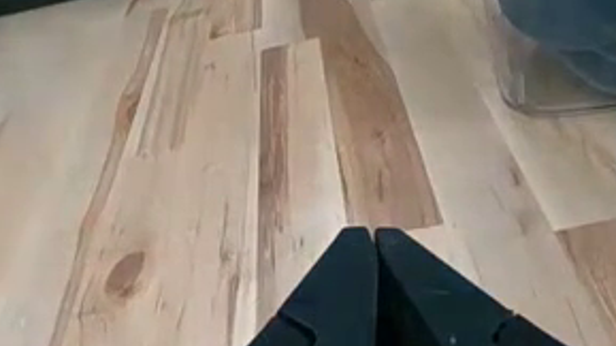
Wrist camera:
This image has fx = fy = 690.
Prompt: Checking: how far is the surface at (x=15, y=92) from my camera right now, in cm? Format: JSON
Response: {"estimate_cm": 55}

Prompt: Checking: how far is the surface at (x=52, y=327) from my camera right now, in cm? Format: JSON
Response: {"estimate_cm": 32}

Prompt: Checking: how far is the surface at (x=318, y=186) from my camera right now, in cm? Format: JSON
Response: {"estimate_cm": 36}

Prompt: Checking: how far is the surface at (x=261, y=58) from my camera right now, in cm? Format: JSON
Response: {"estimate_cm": 51}

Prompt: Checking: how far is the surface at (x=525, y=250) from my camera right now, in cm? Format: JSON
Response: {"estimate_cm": 30}

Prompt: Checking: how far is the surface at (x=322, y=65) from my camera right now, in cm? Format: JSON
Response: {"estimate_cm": 48}

